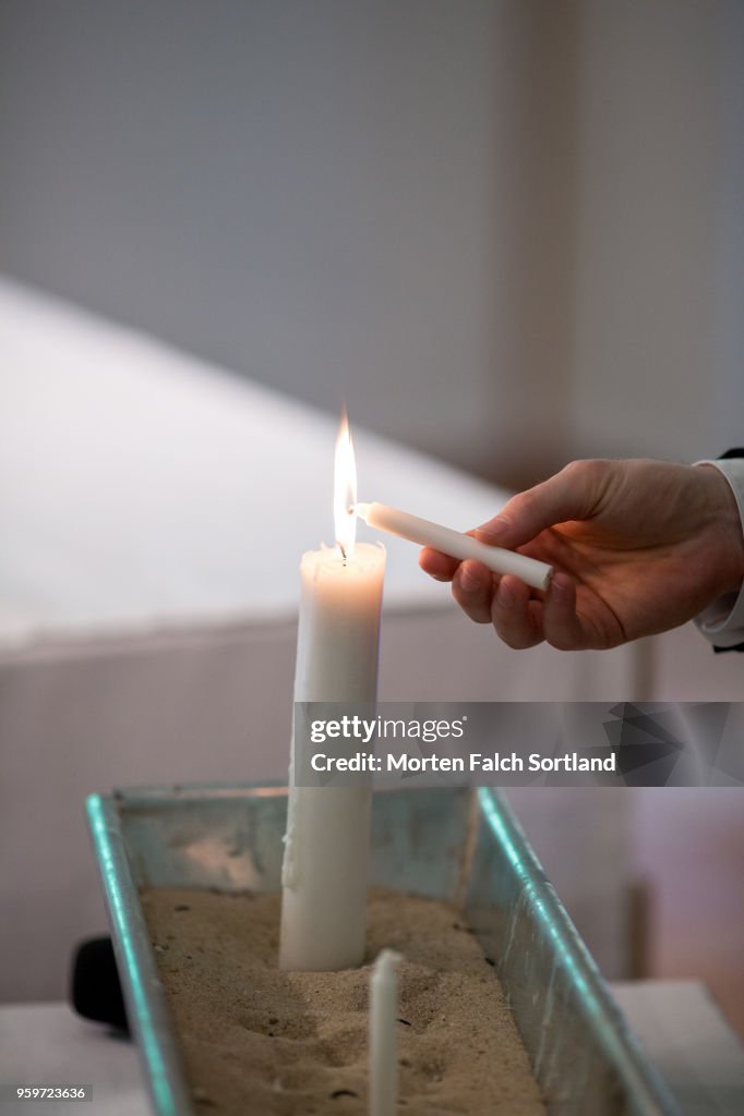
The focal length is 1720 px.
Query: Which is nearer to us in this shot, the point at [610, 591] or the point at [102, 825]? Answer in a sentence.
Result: The point at [102, 825] is nearer the lens.
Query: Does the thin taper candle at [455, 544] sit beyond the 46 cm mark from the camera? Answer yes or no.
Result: yes
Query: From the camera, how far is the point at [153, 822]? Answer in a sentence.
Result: Its depth is about 96.2 cm.
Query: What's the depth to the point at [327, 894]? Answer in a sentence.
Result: It's roughly 86.9 cm from the lens.
